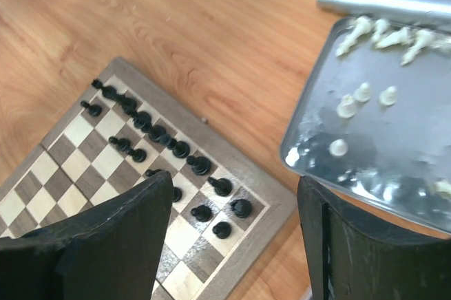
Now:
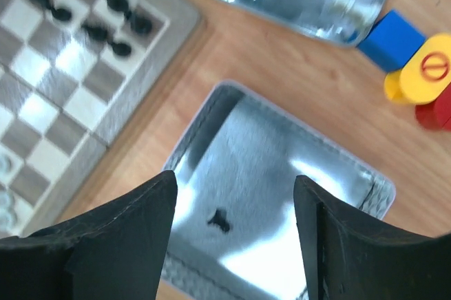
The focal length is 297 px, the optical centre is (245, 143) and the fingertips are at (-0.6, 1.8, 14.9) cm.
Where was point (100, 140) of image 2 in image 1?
out of view
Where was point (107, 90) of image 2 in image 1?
[206, 268]
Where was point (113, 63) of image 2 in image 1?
[215, 243]
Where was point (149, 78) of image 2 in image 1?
[248, 256]
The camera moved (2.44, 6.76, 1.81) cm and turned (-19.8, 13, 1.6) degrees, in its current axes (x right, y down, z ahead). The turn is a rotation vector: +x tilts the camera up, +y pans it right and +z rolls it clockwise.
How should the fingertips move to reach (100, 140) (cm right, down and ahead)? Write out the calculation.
In image 1: out of view, so can't triangulate
Depth ≈ 26.2 cm
Right of the camera = (x − centre x) × depth ÷ focal length = (100 − 245) × 26.2 ÷ 297 = -12.8 cm
Down from the camera = (y − centre y) × depth ÷ focal length = (140 − 143) × 26.2 ÷ 297 = -0.3 cm
From the fingertips = (right, down, depth) − fingertips = (-12.8, -0.3, 26.2) − (-0.6, 1.8, 14.9) = (-12.2, -2.1, 11.3) cm
Between the fingers? no
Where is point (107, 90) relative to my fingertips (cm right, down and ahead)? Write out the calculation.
In image 1: (206, 268)
Lens distortion: small
Without the rotation = (206, 268) rotated by (19.8, -13, -1.6) degrees = (142, 164)
Parallax in y = 164 − 90 = 74 px
Pixels from centre = 164 − 143 = 21 px
Depth = (focal length × move down − pixels from centre × move ahead) ÷ parallax = (297 × 6.76 − 21 × 1.81) ÷ 74 = (2007.72 − 38.01) ÷ 74 = 1969.71 ÷ 74 = 26.6 cm
Right of the camera ≈ -12.5 cm
Down from the camera ≈ -4.8 cm
From the fingertips = (right, down, depth) − fingertips = (-12.5, -4.8, 26.6) − (-0.6, 1.8, 14.9) = (-11.9, -6.6, 11.7) cm
Between the fingers? no
